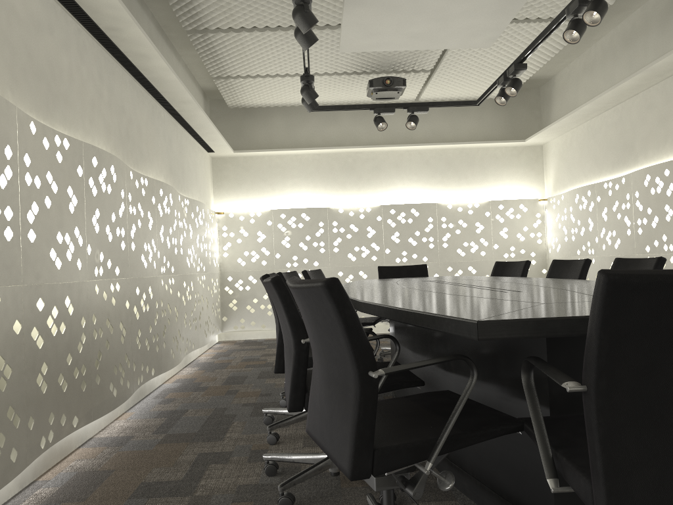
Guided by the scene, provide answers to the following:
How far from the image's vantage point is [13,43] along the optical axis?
224 centimetres

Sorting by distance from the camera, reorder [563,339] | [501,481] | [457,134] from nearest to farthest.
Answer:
[563,339], [501,481], [457,134]

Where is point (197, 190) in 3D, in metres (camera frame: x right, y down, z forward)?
(-1.33, -0.60, 5.60)

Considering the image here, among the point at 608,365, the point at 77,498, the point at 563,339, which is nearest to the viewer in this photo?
the point at 608,365

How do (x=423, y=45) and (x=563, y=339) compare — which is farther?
(x=423, y=45)

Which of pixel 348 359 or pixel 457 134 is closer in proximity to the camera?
pixel 348 359

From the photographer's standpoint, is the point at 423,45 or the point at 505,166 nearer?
the point at 423,45

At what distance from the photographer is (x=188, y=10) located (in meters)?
3.84

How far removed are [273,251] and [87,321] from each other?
12.0ft

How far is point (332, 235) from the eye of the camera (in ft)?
20.7

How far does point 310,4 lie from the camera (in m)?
2.77

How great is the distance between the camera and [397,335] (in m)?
2.80

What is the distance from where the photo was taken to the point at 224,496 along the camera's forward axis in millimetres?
2014

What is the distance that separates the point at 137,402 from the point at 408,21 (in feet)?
9.05

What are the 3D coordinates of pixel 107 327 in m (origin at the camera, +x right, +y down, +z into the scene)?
(-1.16, 0.38, 2.95)

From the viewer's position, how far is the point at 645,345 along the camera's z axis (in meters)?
0.99

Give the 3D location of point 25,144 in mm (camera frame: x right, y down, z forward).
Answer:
(-1167, -403, 2185)

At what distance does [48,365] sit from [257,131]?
179 inches

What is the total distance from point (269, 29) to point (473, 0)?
1.68 meters

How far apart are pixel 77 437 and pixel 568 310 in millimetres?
2287

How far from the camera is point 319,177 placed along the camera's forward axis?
647 cm

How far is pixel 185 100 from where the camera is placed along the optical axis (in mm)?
4242

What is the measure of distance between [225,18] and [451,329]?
11.1 feet
